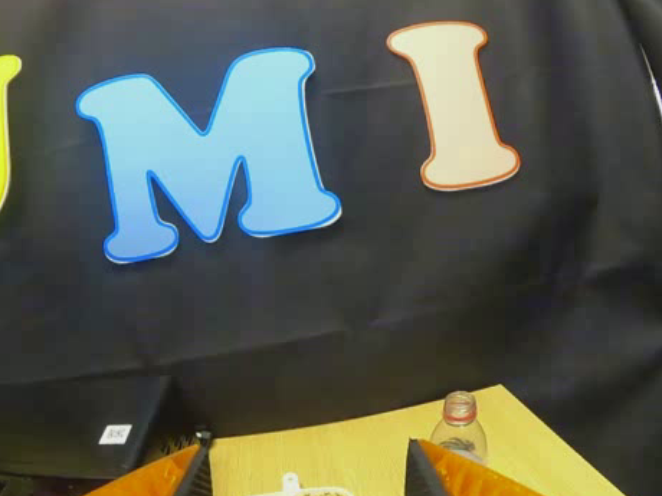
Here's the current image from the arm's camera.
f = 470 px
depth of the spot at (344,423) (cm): 70.0
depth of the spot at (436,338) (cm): 71.2
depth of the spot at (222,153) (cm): 61.3
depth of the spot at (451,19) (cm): 65.2
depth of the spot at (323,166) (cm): 64.4
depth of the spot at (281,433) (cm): 68.9
